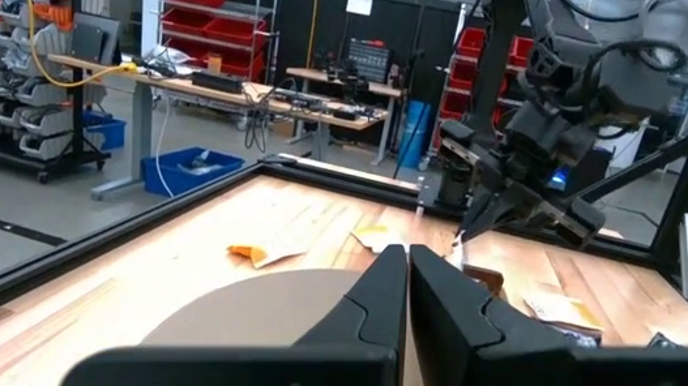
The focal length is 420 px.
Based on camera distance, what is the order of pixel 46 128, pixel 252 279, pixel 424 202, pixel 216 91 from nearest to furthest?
1. pixel 252 279
2. pixel 424 202
3. pixel 216 91
4. pixel 46 128

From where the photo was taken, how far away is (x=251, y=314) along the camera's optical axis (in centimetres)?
39.7

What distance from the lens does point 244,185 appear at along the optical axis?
2.391ft

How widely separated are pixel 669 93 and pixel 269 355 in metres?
0.434

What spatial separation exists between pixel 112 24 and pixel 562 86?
2.487 meters

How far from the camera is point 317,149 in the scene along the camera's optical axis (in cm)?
245.0

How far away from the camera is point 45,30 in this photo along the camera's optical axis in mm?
2378

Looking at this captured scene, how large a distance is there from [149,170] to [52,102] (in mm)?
645

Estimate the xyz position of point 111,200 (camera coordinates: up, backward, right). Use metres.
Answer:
(-0.042, -2.544, -1.354)

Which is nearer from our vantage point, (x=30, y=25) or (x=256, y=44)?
(x=30, y=25)

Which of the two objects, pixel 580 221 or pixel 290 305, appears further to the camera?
pixel 290 305

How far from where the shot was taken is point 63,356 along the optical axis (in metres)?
0.315

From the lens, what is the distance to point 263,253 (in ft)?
1.683

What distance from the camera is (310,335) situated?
0.210ft

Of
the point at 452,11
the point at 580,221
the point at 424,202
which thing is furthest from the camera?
the point at 452,11

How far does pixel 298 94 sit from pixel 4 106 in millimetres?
1858

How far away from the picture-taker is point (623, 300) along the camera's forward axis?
555 millimetres

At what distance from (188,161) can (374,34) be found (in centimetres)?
252.5

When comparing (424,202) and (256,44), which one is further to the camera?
(256,44)

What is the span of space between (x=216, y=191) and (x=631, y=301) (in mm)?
622

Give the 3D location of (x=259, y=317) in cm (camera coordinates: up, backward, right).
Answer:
(-11.5, -39.5, -7.8)

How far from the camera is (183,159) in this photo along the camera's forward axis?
2.950m

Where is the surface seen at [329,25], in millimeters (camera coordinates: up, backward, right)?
(1813, -4576, -151)
